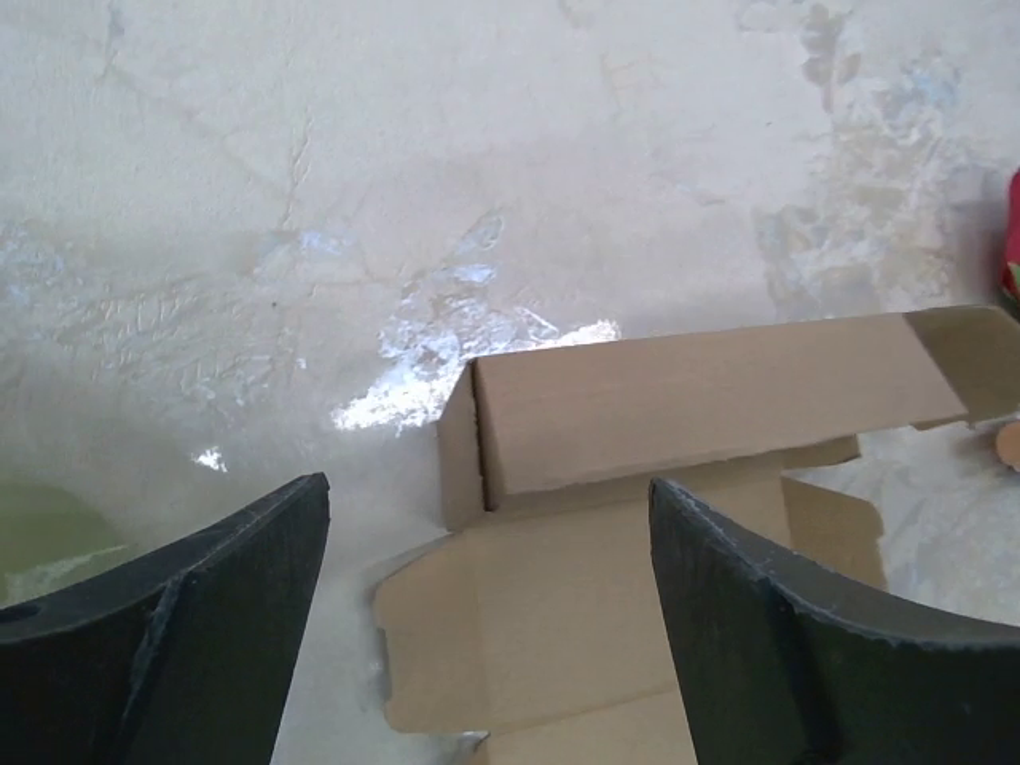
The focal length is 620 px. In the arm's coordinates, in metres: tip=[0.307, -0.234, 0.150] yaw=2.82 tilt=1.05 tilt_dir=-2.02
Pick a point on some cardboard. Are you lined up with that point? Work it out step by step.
Cardboard: pixel (526, 636)
Going straight down, the gripper lands at: (430, 498)
Gap right in the image ~ 0.045 m
Gap up in the image ~ -0.062 m
Image right, in the arm's axes = (cos(yaw), sin(yaw)) = (cos(2.82), sin(2.82)) = (-0.949, 0.316)
Image up, in the arm's axes = (-sin(yaw), cos(yaw)) = (-0.316, -0.949)
Move = gap right * image right + gap up * image up = 0.045 * (-0.949, 0.316) + (-0.062) * (-0.316, -0.949) = (-0.023, 0.073) m
New position = tip + move = (0.307, -0.234) + (-0.023, 0.073) = (0.284, -0.161) m
Length of the move = sqrt((-0.023)**2 + 0.073**2) = 0.077 m
Lined up (within 0.02 m)? 0.077 >= 0.02, so no
